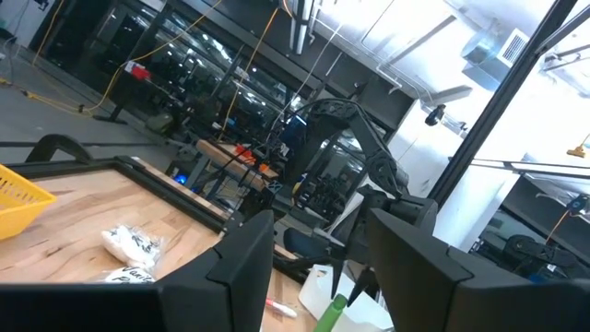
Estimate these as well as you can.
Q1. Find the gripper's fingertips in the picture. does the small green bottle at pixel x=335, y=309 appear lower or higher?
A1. Lower

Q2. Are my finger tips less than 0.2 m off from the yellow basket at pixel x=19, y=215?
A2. No

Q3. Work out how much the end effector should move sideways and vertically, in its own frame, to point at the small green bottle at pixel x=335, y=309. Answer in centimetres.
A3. 5.2 cm right and 33.7 cm down

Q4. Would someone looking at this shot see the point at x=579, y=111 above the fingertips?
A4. Yes

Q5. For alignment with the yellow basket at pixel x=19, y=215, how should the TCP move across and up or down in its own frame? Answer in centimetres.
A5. 32.1 cm left and 10.6 cm down

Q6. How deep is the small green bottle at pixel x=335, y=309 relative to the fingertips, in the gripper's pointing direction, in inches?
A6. About 11.6 in

